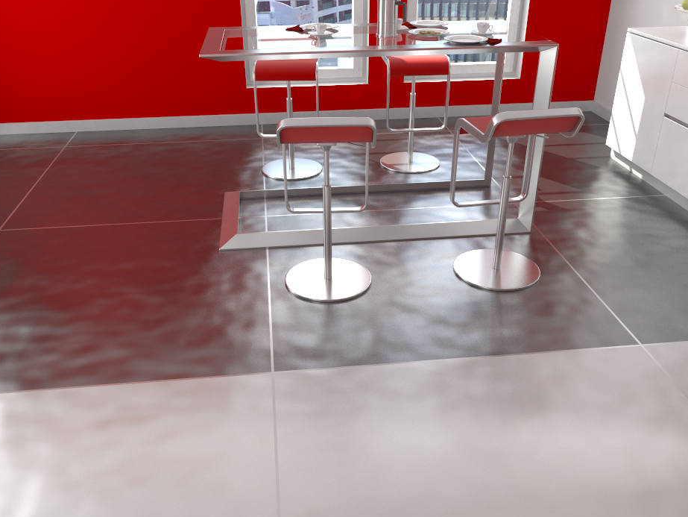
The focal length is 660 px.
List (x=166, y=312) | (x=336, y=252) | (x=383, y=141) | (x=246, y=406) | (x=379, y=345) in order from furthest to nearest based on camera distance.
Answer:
1. (x=383, y=141)
2. (x=336, y=252)
3. (x=166, y=312)
4. (x=379, y=345)
5. (x=246, y=406)

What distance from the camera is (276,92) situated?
17.8 ft

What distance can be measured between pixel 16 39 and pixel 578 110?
14.0 ft

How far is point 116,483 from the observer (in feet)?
6.75

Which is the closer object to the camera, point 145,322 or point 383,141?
point 145,322

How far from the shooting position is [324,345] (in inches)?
107

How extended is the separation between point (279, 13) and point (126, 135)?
1565 millimetres

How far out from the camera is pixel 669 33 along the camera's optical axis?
415cm

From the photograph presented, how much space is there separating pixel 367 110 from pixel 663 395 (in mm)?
3724

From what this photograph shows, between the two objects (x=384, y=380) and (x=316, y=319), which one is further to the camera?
(x=316, y=319)

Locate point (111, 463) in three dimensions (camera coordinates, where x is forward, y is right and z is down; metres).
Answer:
(2.13, -0.75, 0.66)

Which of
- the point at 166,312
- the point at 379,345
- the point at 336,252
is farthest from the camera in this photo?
the point at 336,252

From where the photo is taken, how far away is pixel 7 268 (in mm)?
3299

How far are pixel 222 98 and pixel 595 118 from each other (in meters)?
3.12

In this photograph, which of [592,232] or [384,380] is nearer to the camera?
[384,380]

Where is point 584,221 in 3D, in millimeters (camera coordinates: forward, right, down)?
(3775, 1367, -207)

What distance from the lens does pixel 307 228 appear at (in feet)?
12.2

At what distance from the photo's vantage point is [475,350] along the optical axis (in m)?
2.68

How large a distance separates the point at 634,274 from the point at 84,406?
254 cm

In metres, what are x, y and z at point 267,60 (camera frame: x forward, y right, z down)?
(4.16, -0.48, -1.24)

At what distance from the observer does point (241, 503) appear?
199 cm

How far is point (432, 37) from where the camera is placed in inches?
132

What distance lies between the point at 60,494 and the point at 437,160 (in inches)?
133
